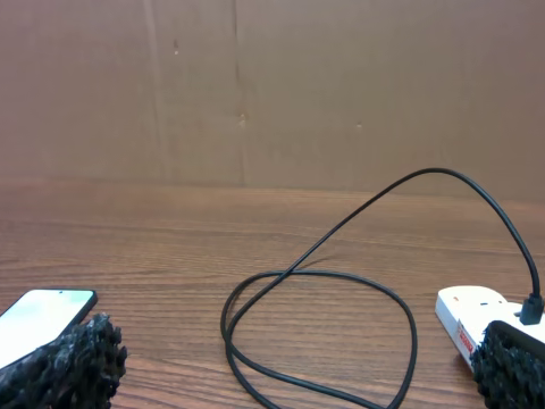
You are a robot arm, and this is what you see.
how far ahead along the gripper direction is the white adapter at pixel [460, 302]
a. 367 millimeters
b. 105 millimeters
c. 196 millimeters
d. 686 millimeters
c
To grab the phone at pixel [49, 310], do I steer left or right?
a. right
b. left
b
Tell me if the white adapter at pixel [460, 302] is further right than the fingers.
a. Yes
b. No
a
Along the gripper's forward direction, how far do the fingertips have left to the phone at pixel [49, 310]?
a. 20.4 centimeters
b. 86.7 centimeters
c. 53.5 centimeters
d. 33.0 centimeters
a
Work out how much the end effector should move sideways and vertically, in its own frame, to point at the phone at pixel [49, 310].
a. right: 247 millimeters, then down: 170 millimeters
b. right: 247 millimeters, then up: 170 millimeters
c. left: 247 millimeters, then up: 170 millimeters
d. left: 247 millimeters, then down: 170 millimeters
d
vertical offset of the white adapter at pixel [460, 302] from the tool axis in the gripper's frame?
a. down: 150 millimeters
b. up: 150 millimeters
a
